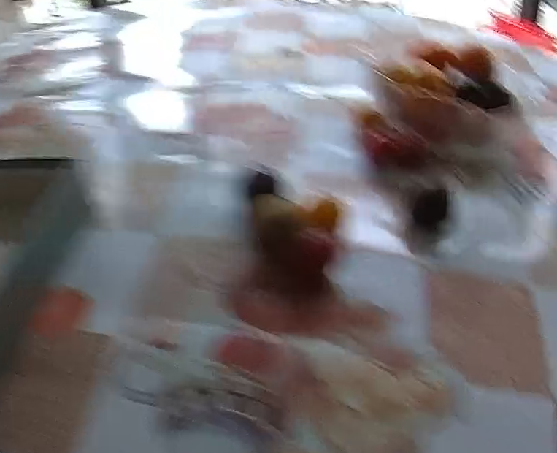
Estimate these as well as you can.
Input: Please report the distance between the lens and the point at column 67, row 9. Answer in centimeters.
Output: 159.4
Input: closest to cam between the point at column 179, row 153 and the point at column 541, row 258?
Output: point at column 541, row 258
Input: Of the point at column 104, row 99 and the point at column 26, row 286, is the latter farther from the camera? Reply YES or NO.
Output: NO.
Input: What distance separates the point at column 104, row 99 from the point at column 26, row 286 in centimeters?
Output: 21.8
